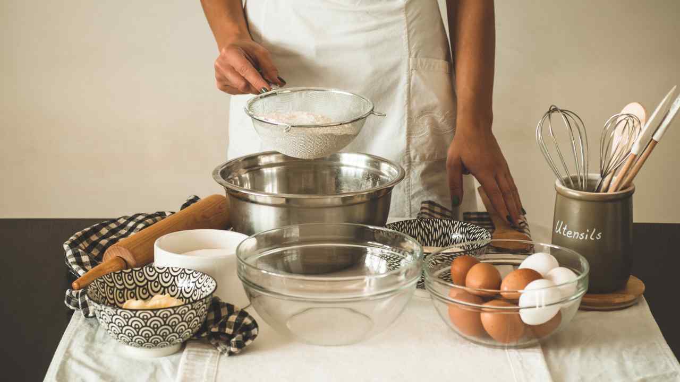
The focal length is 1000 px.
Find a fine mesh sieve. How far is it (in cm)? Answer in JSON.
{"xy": [309, 134], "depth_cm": 134.4}
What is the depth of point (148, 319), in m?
1.068
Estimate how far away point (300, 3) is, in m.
1.639
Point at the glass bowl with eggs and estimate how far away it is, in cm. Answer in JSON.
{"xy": [506, 290], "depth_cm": 108.2}
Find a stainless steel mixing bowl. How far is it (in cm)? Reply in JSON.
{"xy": [306, 190], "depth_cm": 148.1}
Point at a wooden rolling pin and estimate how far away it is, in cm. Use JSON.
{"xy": [148, 235], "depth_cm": 128.9}
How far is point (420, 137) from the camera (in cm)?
166.6
